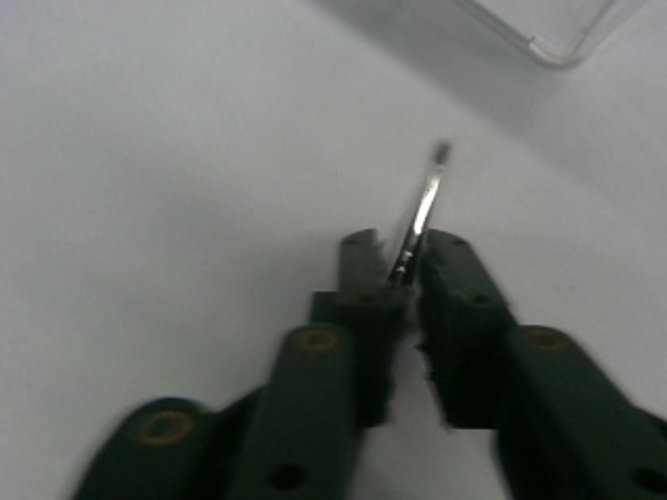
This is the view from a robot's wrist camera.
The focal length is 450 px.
### what depth is the thin shiny metal strip seen at [428, 198] at
(in centimeters) Reply in plain English.
The camera sees the thin shiny metal strip seen at [428, 198] at a depth of 11.1 cm.

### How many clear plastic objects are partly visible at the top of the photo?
There is one clear plastic object at the top.

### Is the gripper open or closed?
The gripper is nearly closed, with its fingertips around a thin object.

### distance from point [57, 196] to the thin shiny metal strip seen at [428, 198]? (in centimeters) Reply in plain English.
The thin shiny metal strip seen at [428, 198] lies at a distance from point [57, 196] of about 9.5 cm.

### Estimate how far point [455, 290] lies from the white table seen at [128, 157] in the physical scene. (in centimeters) Reply in plain English.
The white table seen at [128, 157] and point [455, 290] are 9.0 cm apart.

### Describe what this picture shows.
A dark robot gripper is at a thin, shiny metallic object with a dark tip over a plain white surface, with the corner of a clear plastic object at the top right.

